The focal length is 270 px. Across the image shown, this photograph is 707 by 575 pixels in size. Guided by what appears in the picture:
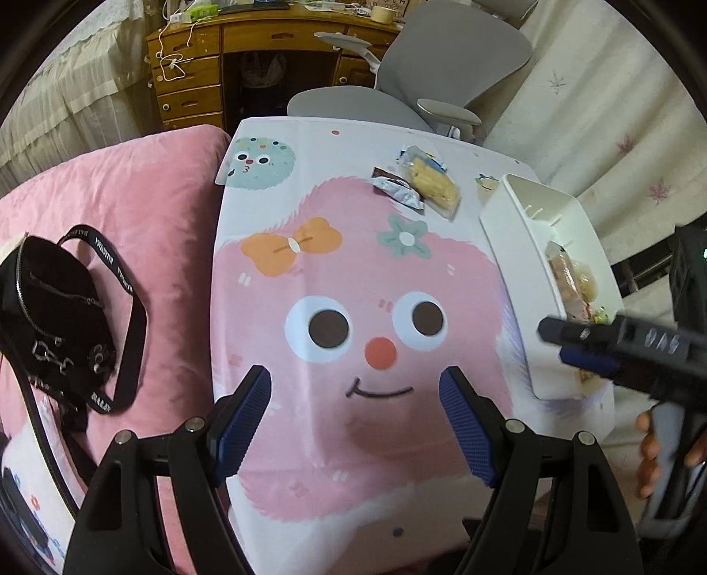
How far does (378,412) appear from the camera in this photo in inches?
9.96

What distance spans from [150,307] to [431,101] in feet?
2.24

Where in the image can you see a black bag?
(48,319)

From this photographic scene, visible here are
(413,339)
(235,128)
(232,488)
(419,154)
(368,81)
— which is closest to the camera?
(232,488)

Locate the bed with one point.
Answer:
(154, 199)

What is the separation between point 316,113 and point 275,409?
2.735 ft

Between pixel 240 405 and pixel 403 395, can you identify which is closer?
pixel 240 405

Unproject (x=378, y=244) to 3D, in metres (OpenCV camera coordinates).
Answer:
(0.031, -0.067, 0.321)

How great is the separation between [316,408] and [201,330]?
0.29 m

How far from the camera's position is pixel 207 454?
6.4 cm

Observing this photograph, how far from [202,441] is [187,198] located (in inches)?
20.22

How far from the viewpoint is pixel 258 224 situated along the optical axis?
29.8 centimetres

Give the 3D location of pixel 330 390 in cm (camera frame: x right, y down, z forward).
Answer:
(-2.1, 8.7, 25.1)

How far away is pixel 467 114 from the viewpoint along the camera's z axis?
521 mm

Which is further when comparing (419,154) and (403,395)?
(419,154)

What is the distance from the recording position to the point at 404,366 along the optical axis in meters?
0.28

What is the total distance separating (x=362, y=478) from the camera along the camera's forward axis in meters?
0.23

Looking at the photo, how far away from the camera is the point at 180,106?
828 millimetres

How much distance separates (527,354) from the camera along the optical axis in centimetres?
30.4
